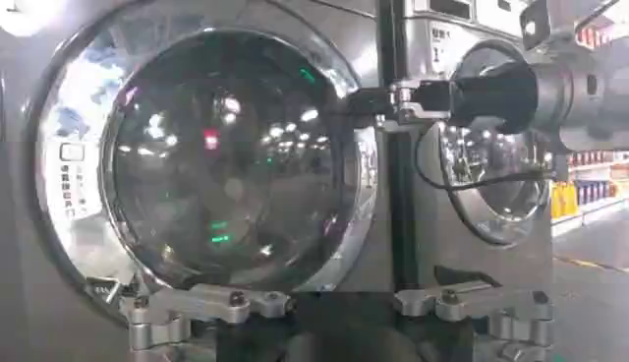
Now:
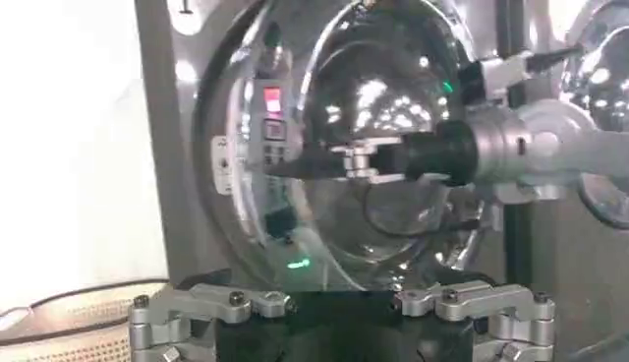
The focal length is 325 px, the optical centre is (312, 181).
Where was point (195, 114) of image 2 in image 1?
[27, 123]
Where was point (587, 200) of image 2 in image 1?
[466, 219]
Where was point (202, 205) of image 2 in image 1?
[35, 223]
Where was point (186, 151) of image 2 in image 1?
[14, 163]
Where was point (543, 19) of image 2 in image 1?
[423, 53]
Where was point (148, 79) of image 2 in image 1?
out of view
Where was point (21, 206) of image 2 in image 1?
out of view
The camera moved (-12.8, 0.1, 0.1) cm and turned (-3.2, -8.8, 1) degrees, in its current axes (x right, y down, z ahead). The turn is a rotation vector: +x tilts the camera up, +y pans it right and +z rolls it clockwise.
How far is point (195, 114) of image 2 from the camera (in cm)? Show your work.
In image 1: (27, 123)
Lens distortion: small
Corrected for the turn = (27, 123) rotated by (3.2, 8.8, -1) degrees = (102, 116)
Shift in x = 102 - 195 = -93 px
Pixels from centre = 102 - 312 = -210 px
Depth = (focal length * move right - pixels from centre * move ahead) / shift = (325 * (-12.8) - (-210) * 0.1) / (-93) = (-4160 - (-21)) / (-93) = -4139 / (-93) = 44.5 cm
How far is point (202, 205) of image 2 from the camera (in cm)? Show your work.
In image 1: (35, 223)
Lens distortion: small
Corrected for the turn = (35, 223) rotated by (3.2, 8.8, -1) degrees = (113, 205)
Shift in x = 113 - 202 = -89 px
Pixels from centre = 113 - 312 = -199 px
Depth = (focal length * move right - pixels from centre * move ahead) / shift = (325 * (-12.8) - (-199) * 0.1) / (-89) = (-4160 - (-19.9)) / (-89) = -4140.1 / (-89) = 46.5 cm
